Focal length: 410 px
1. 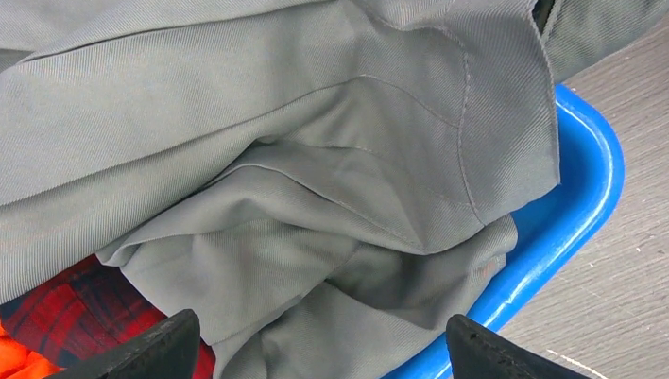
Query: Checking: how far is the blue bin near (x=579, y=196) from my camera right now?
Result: The camera is separated from the blue bin near (x=579, y=196) by 230 millimeters.
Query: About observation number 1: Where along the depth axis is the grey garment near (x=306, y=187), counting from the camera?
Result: The depth of the grey garment near (x=306, y=187) is 250 millimeters.
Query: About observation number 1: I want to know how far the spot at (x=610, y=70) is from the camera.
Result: The distance between the lens and the spot at (x=610, y=70) is 340 millimeters.
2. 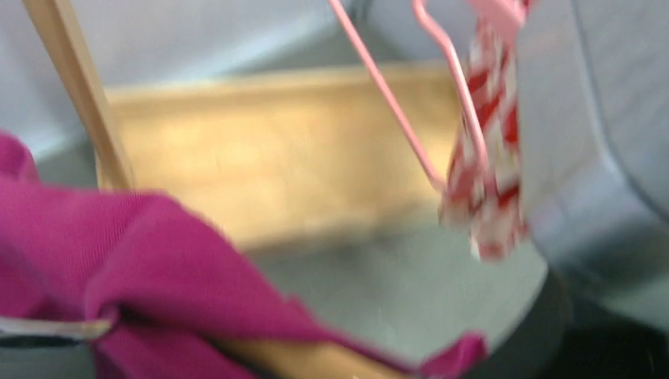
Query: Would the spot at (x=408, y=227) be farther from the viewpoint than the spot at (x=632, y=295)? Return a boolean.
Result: True
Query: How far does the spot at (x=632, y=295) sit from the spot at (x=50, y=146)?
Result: Going straight from the spot at (x=50, y=146) to the spot at (x=632, y=295) covers 501 millimeters.
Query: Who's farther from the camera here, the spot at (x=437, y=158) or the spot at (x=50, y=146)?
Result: Of the pair the spot at (x=437, y=158) and the spot at (x=50, y=146), the one farther out is the spot at (x=437, y=158).
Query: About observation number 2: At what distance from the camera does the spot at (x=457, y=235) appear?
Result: The spot at (x=457, y=235) sits 510 millimeters from the camera.
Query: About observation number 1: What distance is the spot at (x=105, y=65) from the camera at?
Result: The range from the camera to the spot at (x=105, y=65) is 212 millimeters.
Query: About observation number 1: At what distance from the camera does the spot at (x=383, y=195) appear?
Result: The range from the camera to the spot at (x=383, y=195) is 262 millimeters.
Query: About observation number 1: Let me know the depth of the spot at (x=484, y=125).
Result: The spot at (x=484, y=125) lies at roughly 163 millimeters from the camera.
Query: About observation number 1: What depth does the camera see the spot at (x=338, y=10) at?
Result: Along the camera's viewing axis, the spot at (x=338, y=10) is 230 millimeters out.
